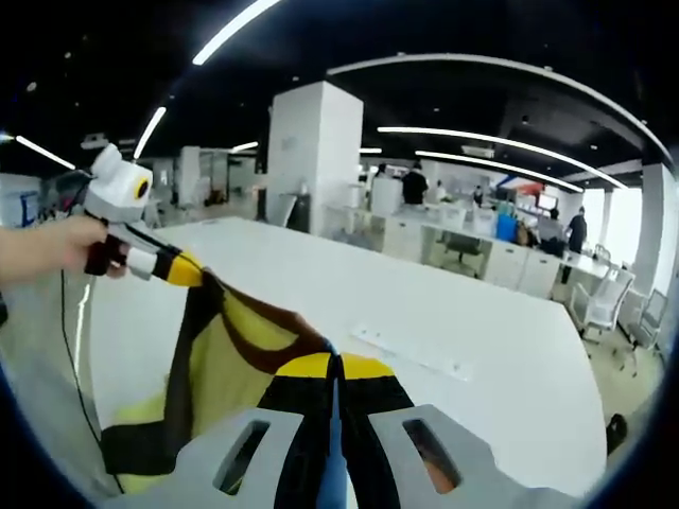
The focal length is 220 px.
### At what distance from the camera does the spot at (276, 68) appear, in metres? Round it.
2.25 metres.

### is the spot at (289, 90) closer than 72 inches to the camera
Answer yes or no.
No.

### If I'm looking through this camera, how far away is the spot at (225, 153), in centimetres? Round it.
669 centimetres.

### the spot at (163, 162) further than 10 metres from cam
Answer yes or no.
No.

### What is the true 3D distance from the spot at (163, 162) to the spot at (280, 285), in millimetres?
8092 millimetres.

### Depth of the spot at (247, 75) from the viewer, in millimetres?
2364 millimetres.

